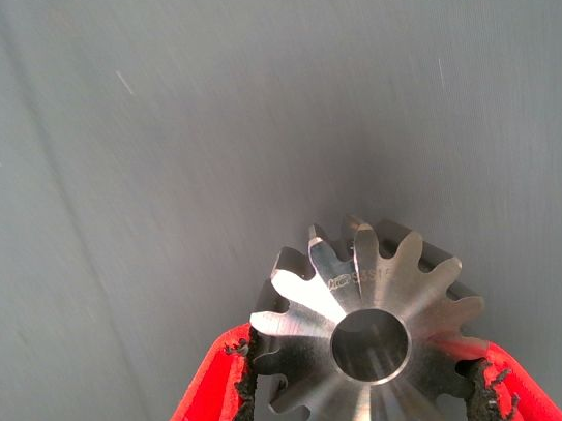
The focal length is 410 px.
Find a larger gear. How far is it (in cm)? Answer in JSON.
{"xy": [366, 339], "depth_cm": 8.2}
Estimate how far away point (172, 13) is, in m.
0.125
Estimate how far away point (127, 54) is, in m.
0.126
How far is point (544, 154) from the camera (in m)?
0.143
